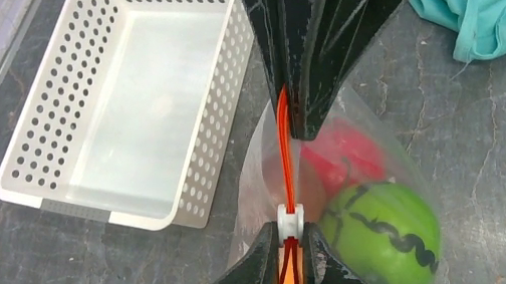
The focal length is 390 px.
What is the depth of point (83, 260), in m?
0.44
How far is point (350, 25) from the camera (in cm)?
14.0
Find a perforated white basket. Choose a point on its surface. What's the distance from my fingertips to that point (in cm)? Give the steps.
Where the fingertips would meet: at (291, 229), depth ≈ 14.9 cm
Perforated white basket: at (120, 138), depth ≈ 46.8 cm
Ahead = object depth − fingertip depth = 46.8 − 14.9 = 31.9 cm
Right of the fingertips ≈ -20.9 cm
Down from the fingertips ≈ -6.7 cm
Straight-line distance = √(ahead² + right² + down²) = √(31.9² + (-20.9)² + (-6.7)²) = 38.7 cm
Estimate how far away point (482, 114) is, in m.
0.39
